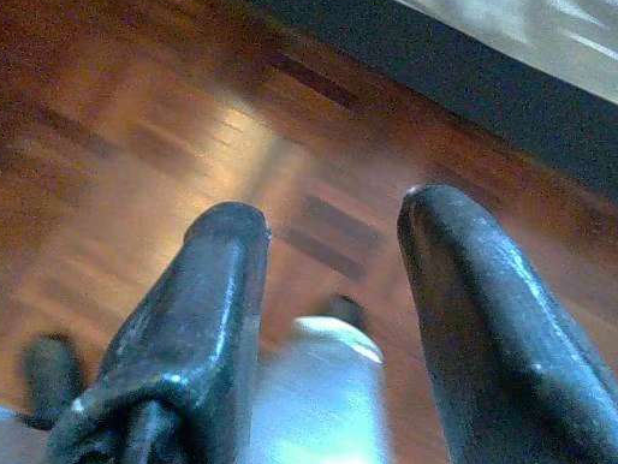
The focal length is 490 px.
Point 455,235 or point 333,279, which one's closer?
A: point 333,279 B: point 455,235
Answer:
B
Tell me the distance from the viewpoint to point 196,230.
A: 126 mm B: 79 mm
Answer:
B
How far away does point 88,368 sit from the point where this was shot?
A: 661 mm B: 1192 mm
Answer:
A
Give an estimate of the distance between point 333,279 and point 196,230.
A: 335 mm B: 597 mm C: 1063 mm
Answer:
B
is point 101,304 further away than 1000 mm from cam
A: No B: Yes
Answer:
A
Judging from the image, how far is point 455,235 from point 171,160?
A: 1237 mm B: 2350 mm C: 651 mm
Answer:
C
